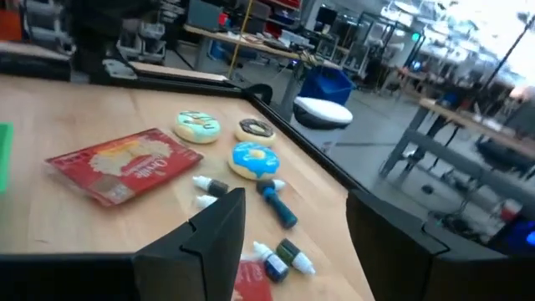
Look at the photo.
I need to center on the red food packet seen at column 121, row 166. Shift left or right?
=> left
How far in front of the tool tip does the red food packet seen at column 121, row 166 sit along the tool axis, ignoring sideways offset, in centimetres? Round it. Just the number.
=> 21
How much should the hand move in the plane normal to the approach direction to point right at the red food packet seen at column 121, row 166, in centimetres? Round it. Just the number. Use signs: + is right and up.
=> -19, -8
